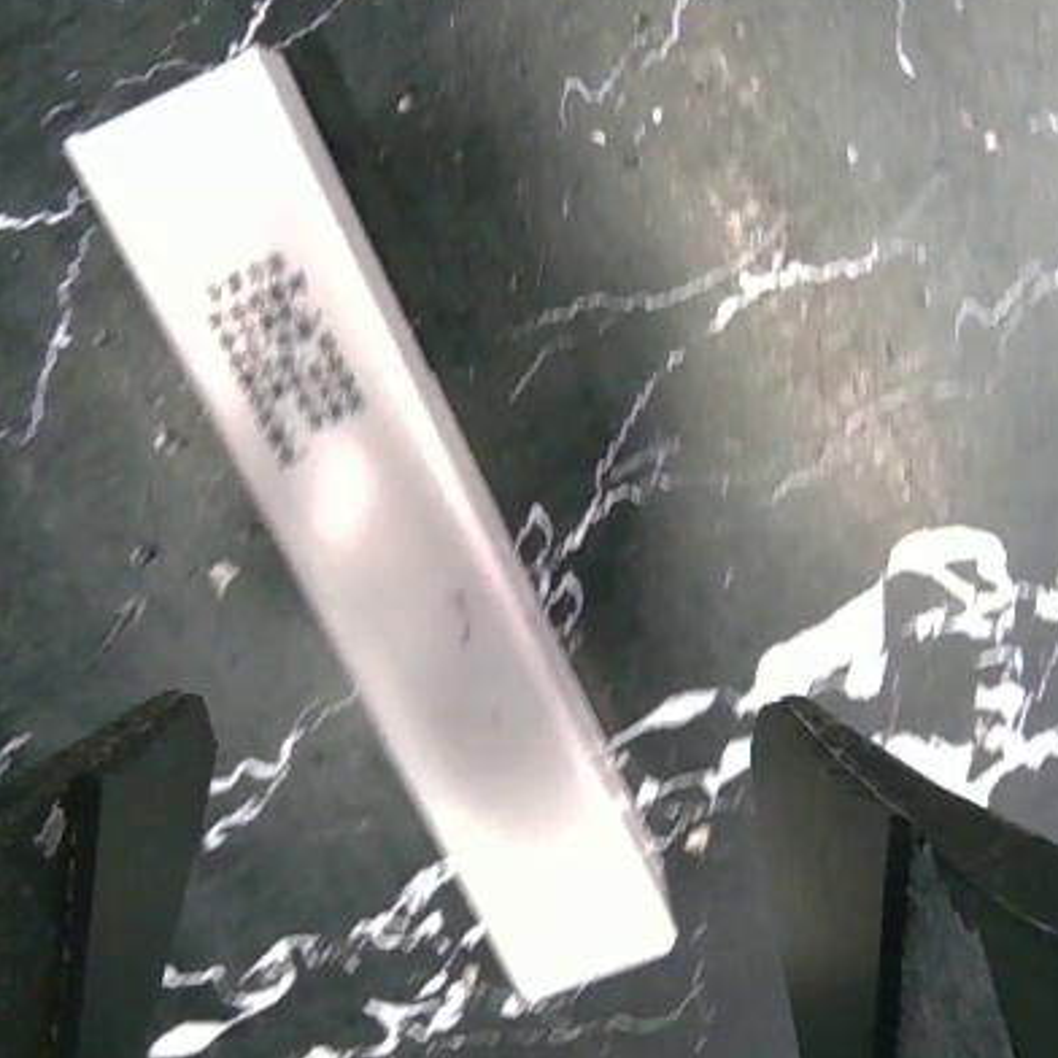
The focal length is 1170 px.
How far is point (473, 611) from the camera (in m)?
0.178
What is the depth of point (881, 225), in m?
0.181
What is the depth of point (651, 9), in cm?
17.0
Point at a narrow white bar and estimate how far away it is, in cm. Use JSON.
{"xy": [203, 168], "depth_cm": 15.5}
